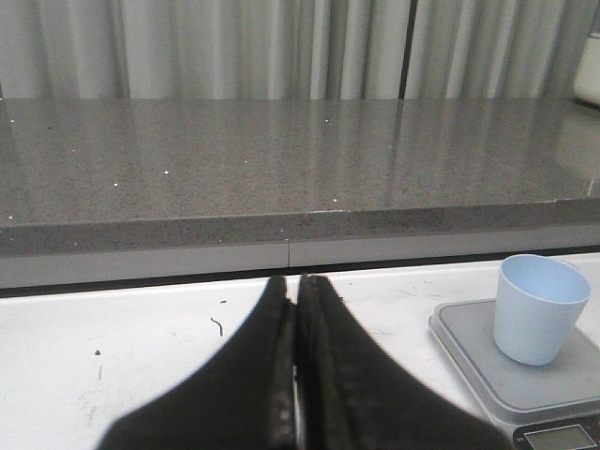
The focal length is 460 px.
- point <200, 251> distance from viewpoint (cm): 58
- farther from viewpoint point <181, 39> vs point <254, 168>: point <181, 39>
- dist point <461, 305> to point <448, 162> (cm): 32
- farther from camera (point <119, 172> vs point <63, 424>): point <119, 172>
